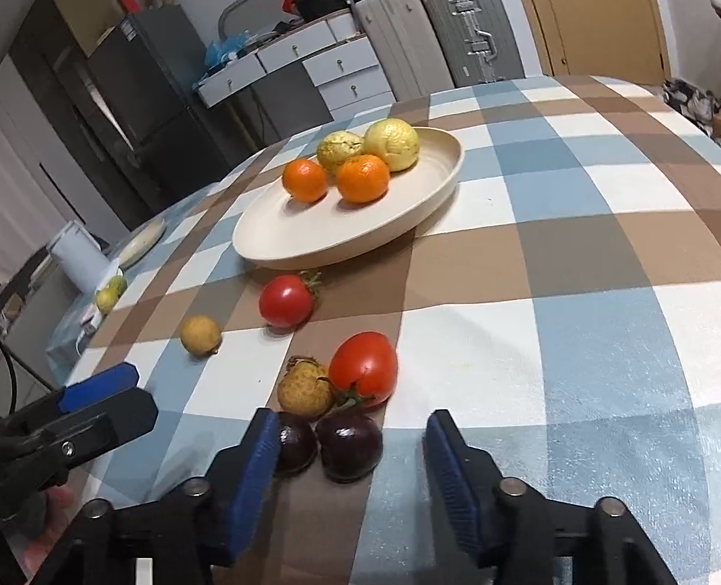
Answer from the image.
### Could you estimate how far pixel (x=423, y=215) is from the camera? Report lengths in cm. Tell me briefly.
20.9 cm.

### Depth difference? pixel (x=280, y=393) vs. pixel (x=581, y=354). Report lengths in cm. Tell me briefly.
2.2 cm behind.

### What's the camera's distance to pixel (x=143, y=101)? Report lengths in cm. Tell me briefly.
I'd say 166.2 cm.

